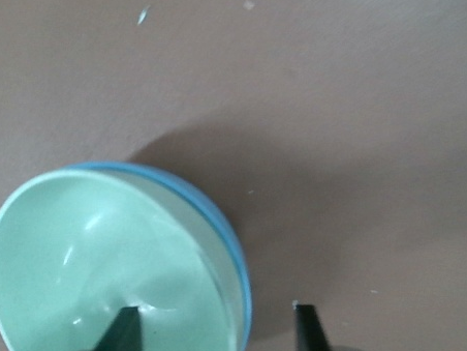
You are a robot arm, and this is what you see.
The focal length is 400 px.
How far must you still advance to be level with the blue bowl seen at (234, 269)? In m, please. ~0.018 meters.
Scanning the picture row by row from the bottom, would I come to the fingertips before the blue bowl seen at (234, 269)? Yes.
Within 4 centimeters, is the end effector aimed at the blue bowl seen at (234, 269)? Yes.
